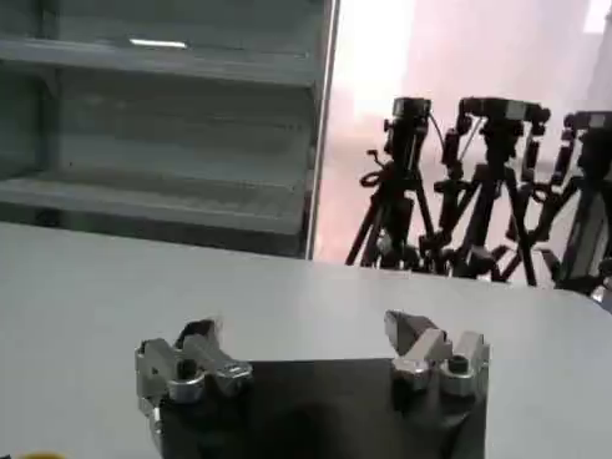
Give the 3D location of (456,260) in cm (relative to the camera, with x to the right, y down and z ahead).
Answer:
(42.4, 8.7, 116.7)

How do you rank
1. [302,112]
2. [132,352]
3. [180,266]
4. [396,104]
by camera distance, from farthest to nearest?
[302,112]
[396,104]
[180,266]
[132,352]

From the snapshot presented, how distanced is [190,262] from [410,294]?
0.951 ft

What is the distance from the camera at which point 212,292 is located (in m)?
0.468

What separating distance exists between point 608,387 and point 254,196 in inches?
40.25

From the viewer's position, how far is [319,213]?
1437mm

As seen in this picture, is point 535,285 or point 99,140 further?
point 99,140

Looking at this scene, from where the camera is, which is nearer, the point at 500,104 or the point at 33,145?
the point at 500,104

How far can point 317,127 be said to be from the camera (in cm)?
89.7

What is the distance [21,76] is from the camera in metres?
1.251

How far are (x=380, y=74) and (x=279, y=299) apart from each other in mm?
1132

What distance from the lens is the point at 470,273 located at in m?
1.171

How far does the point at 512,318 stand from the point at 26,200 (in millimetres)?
1176

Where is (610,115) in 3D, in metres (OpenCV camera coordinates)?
(0.777, -0.290, 1.062)

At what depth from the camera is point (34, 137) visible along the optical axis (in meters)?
1.331

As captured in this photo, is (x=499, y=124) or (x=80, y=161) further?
(x=80, y=161)

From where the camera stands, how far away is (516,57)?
1.428m

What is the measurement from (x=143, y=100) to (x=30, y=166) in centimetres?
42.7

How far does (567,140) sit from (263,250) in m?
1.002

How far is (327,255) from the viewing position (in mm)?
1465

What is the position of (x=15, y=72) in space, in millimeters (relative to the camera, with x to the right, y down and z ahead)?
(-875, -470, 1223)

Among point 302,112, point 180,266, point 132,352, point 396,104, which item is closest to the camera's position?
point 132,352

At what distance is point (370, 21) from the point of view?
53.52 inches
